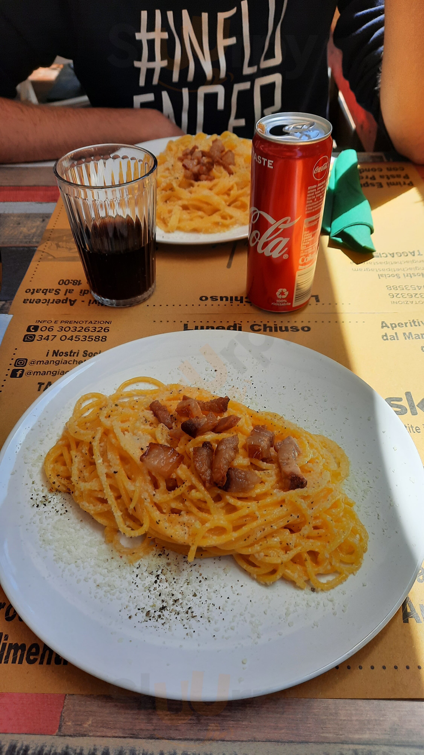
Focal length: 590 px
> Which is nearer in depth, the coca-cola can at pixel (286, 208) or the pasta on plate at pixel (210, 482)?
the pasta on plate
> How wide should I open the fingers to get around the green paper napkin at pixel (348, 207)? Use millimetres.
42 millimetres
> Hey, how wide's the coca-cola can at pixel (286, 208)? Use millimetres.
49 millimetres
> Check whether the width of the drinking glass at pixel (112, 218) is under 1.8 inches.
no
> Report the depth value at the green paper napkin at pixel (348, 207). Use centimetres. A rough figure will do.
55 centimetres
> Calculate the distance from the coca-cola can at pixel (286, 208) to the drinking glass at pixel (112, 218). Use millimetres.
132 millimetres
